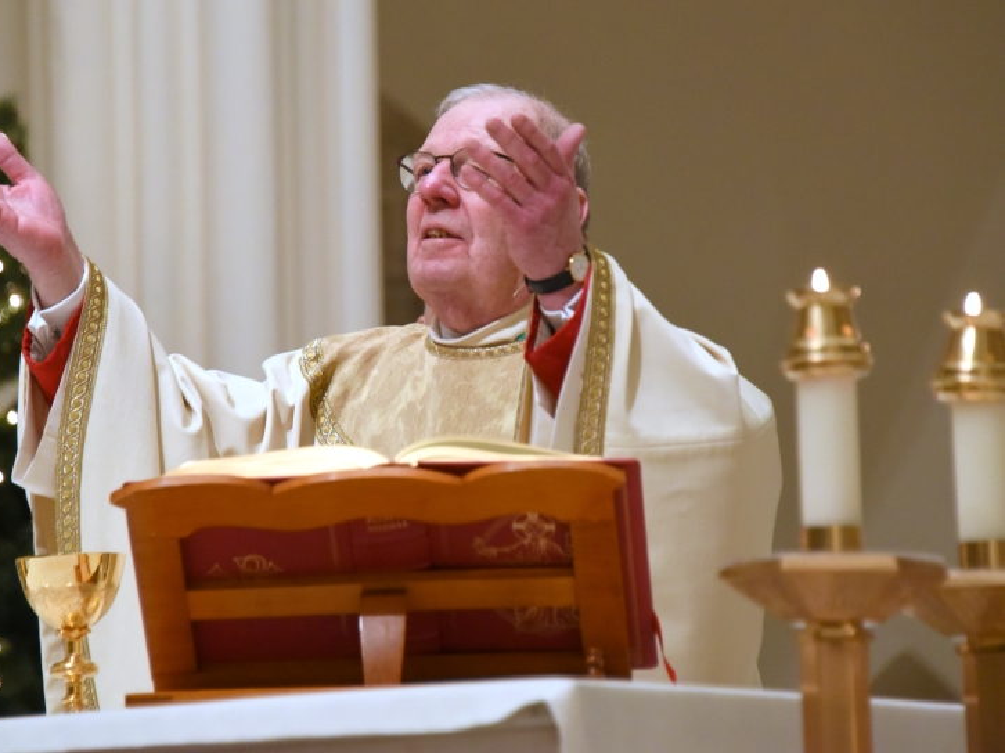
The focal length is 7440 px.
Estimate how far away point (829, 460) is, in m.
6.295
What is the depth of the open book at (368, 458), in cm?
652.7
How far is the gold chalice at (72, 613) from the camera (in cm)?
679.1
